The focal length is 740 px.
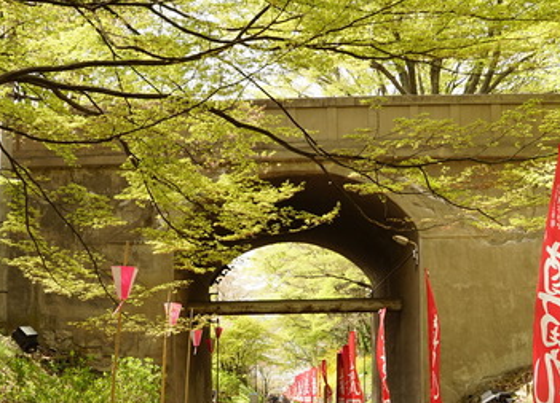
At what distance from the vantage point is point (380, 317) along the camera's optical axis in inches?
503

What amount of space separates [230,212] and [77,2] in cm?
417

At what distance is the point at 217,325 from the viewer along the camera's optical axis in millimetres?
22122

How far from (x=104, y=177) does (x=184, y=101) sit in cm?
856

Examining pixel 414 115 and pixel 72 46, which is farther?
pixel 414 115

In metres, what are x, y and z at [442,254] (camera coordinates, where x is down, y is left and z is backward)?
(1.08, -3.27, -15.07)

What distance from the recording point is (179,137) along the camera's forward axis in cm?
798

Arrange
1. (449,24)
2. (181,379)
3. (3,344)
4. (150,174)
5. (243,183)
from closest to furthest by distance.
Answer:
(449,24) → (150,174) → (243,183) → (3,344) → (181,379)

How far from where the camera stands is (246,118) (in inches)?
326

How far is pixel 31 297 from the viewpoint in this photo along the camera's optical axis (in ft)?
49.5

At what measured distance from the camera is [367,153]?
7974 mm

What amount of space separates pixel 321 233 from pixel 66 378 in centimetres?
1050

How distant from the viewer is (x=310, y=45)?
6.40 metres

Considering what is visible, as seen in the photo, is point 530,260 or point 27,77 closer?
point 27,77

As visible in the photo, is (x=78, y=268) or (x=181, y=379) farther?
(x=181, y=379)

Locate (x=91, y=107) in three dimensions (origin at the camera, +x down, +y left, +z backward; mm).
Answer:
(-1100, 2224, -8630)

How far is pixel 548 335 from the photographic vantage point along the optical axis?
4.61m

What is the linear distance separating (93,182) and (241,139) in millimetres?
7923

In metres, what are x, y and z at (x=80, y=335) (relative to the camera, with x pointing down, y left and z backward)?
(2.78, 4.14, -14.92)

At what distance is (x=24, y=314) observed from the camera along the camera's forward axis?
15.0 m

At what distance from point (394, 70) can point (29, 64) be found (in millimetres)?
16706

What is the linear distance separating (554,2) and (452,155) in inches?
285

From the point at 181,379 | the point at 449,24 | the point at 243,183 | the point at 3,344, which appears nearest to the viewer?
the point at 449,24
